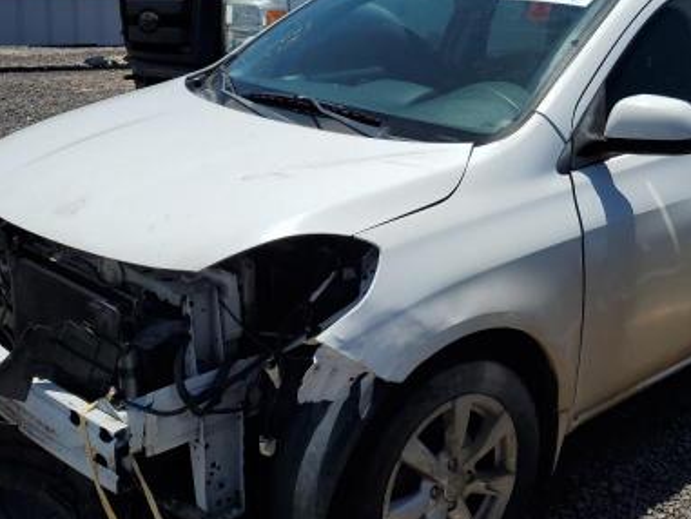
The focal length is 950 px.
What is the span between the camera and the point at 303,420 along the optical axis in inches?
90.8

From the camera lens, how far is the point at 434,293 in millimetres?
2395

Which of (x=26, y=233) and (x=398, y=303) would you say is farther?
(x=26, y=233)

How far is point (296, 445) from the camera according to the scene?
2314 mm

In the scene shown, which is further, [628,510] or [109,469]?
[628,510]

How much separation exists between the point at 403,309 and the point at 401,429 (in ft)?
1.03

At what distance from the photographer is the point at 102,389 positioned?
2483mm

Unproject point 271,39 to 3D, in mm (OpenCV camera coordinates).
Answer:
(-300, -892, 3860)

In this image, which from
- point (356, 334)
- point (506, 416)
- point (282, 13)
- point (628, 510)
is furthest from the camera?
point (282, 13)

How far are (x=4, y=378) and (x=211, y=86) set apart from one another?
1526 millimetres

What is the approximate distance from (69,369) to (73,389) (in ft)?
0.17

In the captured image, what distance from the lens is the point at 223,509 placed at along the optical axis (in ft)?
7.83

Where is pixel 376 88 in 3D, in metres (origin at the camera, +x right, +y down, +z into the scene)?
(0.10, -0.58, 3.22)

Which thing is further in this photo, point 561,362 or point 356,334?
point 561,362

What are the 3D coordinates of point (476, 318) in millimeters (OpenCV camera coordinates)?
(340, 153, 2466)

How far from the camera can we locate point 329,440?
7.53 ft

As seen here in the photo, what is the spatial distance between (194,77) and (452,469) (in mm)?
2014

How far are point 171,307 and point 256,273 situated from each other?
0.24 m

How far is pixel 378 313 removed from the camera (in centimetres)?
231

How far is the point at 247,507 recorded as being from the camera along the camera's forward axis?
7.99ft

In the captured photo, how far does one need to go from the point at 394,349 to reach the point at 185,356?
1.67ft

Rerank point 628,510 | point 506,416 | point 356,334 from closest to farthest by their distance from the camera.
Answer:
point 356,334 < point 506,416 < point 628,510

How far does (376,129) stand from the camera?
290cm
